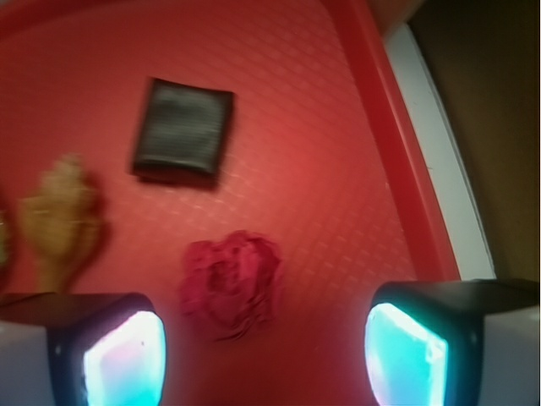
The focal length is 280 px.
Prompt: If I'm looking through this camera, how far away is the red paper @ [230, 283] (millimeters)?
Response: 109 mm.

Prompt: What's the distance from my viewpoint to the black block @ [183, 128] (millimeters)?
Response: 130 mm.

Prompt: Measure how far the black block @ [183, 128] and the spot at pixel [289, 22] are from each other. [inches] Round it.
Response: 4 in.

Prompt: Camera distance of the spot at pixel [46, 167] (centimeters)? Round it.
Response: 14 cm.

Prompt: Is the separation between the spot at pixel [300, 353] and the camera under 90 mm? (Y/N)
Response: N.

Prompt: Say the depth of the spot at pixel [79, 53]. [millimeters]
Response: 148 mm.

